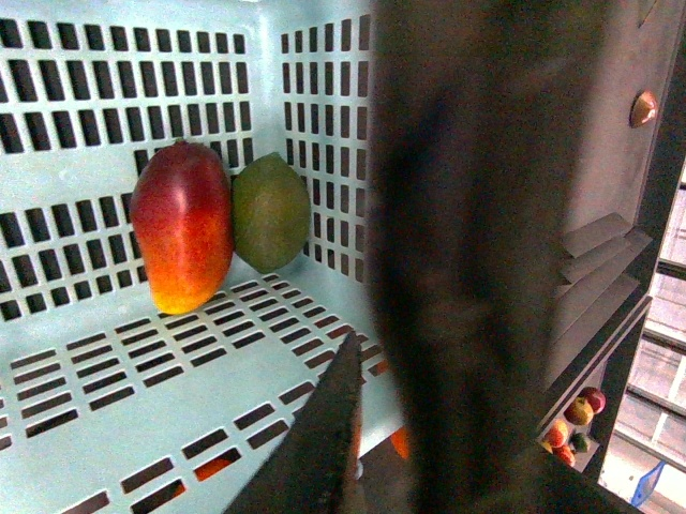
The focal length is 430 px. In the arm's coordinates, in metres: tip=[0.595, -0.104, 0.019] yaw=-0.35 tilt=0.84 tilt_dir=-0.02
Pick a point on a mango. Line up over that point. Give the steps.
Mango: pixel (183, 225)
Spot straight below the gripper: (67, 210)
Error right in the picture ≈ 0.049 m
Error up in the picture ≈ -0.008 m
Picture right, in the arm's axes = (cos(yaw), sin(yaw)) = (cos(-0.35), sin(-0.35)) = (0.939, -0.343)
Picture up, in the arm's axes = (-sin(yaw), cos(yaw)) = (0.343, 0.939)
Move = error right × picture right + error up × picture up = 0.049 × (0.939, -0.343) + (-0.008) × (0.343, 0.939) = (0.043, -0.024) m
New position = tip + move = (0.595, -0.104) + (0.043, -0.024) = (0.638, -0.128) m
Distance to move = √(0.043² + (-0.024)²) = 0.049 m
Lined up before the move (within 0.02 m)? 0.049 ≥ 0.02, so no
